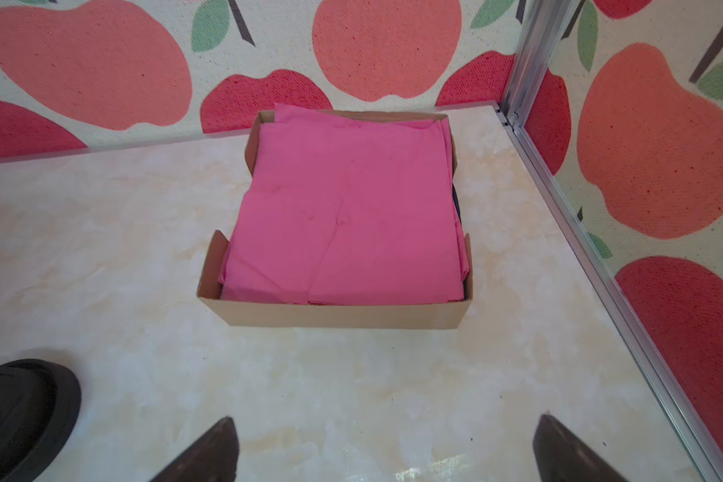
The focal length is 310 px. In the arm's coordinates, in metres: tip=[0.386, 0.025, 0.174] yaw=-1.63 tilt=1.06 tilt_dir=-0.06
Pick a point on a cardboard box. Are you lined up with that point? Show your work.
Cardboard box: at (336, 315)
Going straight down, the gripper lands at: (383, 459)
Offset right in the image ≈ -0.035 m
Offset up in the image ≈ 0.088 m
Image right, in the arm's axes = (cos(yaw), sin(yaw)) = (cos(-1.63), sin(-1.63)) = (-0.059, -0.998)
Image up, in the arm's axes = (-sin(yaw), cos(yaw)) = (0.998, -0.059)
Move = offset right * image right + offset up * image up = -0.035 * (-0.059, -0.998) + 0.088 * (0.998, -0.059) = (0.090, 0.030) m
Target = tip + move = (0.386, 0.025) + (0.090, 0.030) = (0.476, 0.055) m
Length of the move = sqrt(0.090^2 + 0.030^2) = 0.095 m
Lined up (within 0.02 m)? 0.095 >= 0.02, so no
